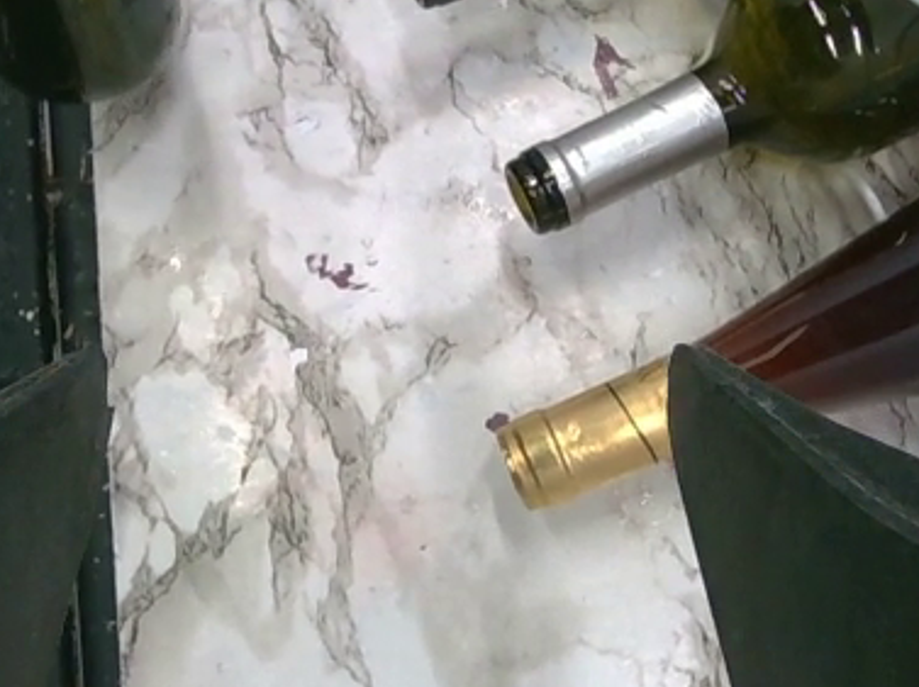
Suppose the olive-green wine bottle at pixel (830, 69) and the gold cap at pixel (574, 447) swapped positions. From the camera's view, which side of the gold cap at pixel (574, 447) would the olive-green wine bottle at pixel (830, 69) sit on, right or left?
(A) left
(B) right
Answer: (A) left
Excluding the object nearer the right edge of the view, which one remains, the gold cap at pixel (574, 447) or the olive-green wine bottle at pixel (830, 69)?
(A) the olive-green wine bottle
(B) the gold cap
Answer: (B) the gold cap
